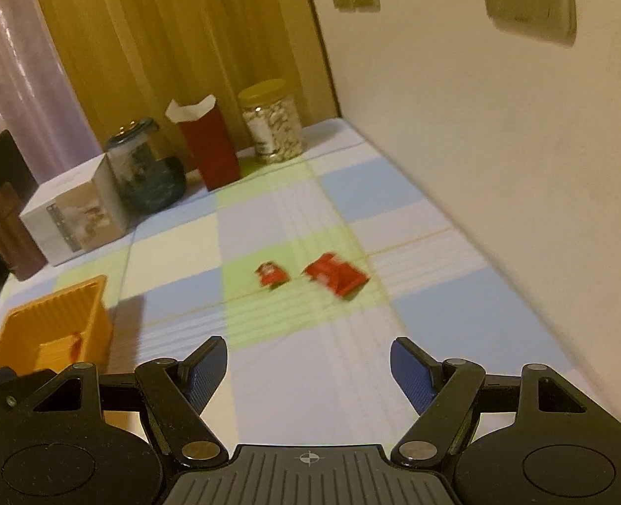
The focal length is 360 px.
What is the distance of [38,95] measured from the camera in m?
1.199

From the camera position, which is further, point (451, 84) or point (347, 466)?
point (451, 84)

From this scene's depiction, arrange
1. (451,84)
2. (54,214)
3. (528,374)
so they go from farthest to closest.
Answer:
1. (54,214)
2. (451,84)
3. (528,374)

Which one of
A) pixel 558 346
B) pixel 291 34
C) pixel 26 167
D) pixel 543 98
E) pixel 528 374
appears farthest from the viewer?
pixel 26 167

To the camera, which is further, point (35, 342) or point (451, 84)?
point (35, 342)

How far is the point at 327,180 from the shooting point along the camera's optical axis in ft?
1.930

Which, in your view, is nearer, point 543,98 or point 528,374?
point 528,374

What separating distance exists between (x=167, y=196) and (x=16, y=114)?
1347mm

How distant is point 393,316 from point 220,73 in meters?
0.581

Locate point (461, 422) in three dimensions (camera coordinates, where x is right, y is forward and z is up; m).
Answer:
(0.031, 0.065, -0.034)

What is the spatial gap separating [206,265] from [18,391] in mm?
368

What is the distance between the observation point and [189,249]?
54.5 centimetres

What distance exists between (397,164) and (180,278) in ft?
1.224

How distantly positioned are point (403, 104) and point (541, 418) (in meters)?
0.471

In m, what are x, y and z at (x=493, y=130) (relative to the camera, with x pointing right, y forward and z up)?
(0.163, 0.288, 0.109)

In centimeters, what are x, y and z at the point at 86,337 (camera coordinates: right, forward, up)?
(-25.4, 35.7, -9.6)

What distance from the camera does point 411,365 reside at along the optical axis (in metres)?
0.110

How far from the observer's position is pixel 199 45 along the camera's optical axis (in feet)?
2.024

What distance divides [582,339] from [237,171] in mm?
595

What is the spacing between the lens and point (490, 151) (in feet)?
1.010

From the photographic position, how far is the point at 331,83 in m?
0.732

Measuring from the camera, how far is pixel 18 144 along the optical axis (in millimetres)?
1301

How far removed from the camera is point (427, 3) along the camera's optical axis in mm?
288
